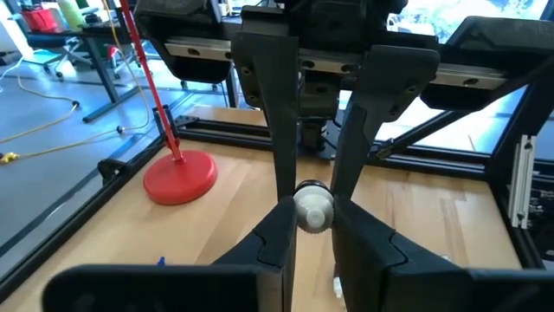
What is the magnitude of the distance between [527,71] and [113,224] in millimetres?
585

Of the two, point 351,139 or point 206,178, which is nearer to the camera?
point 351,139

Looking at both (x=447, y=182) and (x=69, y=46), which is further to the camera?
(x=69, y=46)

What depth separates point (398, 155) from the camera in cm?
59.6

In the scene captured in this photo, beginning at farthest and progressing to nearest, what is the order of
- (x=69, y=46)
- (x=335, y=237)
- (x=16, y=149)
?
(x=69, y=46), (x=16, y=149), (x=335, y=237)

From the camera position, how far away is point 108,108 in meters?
2.935

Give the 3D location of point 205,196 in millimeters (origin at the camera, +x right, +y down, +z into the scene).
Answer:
(-145, 74, 554)

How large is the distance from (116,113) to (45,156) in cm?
74.4

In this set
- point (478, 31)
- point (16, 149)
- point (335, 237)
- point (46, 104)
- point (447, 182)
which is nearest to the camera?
point (335, 237)

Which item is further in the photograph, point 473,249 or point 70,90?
point 70,90

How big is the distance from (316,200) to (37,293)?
0.516 meters

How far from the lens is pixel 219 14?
0.442 feet

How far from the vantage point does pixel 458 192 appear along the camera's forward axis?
1.723ft

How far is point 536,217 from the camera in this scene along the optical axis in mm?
535

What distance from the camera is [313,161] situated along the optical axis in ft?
2.034

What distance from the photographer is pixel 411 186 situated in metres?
0.544

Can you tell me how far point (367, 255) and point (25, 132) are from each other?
11.666ft

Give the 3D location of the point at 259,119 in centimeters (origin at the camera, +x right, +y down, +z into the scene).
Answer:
(-5.4, -10.8, 76.2)

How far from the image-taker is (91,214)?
1.721ft

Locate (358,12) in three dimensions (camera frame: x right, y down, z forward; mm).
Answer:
(36, -67, 127)

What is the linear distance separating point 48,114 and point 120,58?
143.5 cm

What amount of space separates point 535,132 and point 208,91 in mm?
3025

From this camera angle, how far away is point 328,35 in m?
0.136
